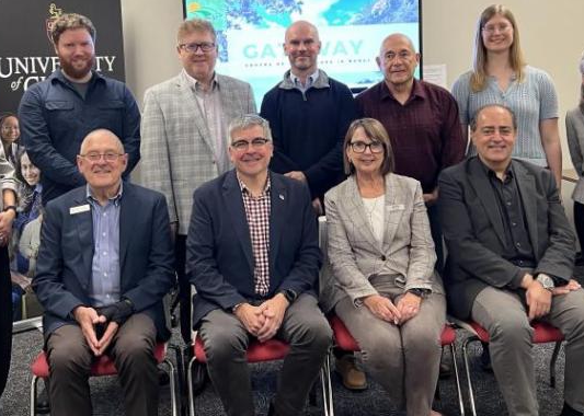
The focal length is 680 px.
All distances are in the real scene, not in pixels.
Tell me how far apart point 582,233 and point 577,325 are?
2.60ft

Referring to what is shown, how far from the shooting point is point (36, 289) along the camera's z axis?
2.61 meters

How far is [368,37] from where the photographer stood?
4886 millimetres

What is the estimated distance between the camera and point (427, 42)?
513 centimetres

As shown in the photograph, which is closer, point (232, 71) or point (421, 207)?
point (421, 207)

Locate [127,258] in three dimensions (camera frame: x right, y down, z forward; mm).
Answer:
(-644, 200, 2671)

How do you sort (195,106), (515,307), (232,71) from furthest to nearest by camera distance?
(232,71) > (195,106) > (515,307)

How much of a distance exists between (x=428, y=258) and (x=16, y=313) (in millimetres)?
3084

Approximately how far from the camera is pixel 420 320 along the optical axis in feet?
8.57

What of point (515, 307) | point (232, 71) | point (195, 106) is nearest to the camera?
point (515, 307)

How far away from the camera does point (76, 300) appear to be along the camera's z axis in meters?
2.57

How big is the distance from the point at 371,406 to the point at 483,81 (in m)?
1.61

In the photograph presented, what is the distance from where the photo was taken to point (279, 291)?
2736 mm

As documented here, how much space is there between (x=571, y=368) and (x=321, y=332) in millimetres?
962

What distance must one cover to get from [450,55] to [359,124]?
2.59 m

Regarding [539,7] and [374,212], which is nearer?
[374,212]

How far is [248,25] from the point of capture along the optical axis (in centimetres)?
481

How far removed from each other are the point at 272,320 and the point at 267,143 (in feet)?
2.37

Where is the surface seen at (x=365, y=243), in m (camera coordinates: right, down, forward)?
(0.31, 0.15, 2.85)

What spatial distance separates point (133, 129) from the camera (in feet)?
10.4

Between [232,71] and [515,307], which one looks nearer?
[515,307]

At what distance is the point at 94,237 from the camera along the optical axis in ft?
8.79

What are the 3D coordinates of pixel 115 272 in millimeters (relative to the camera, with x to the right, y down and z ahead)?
(-693, 252, 2674)
